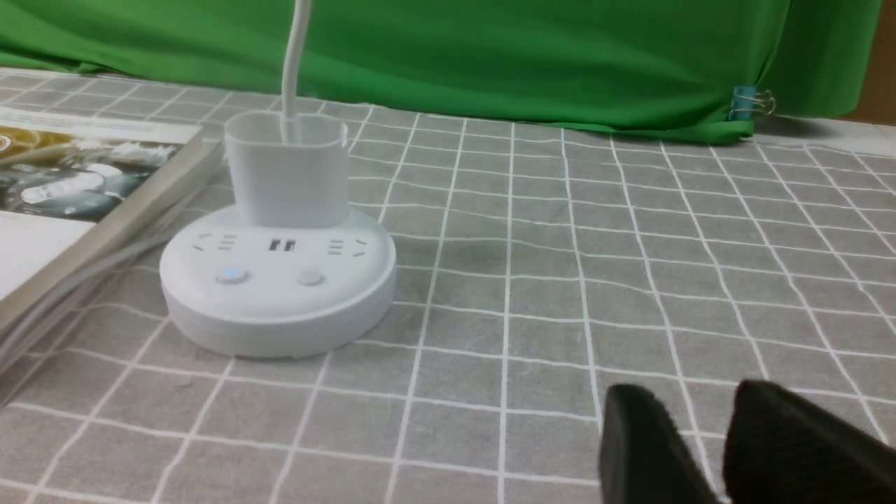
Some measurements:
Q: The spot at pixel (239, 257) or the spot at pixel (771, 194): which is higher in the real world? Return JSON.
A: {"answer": "spot at pixel (239, 257)"}
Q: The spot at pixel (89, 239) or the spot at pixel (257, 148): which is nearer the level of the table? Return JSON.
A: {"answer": "spot at pixel (89, 239)"}
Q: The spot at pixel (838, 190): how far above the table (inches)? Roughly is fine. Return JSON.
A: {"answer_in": 0}
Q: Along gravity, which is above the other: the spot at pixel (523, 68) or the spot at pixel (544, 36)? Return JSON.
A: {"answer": "spot at pixel (544, 36)"}
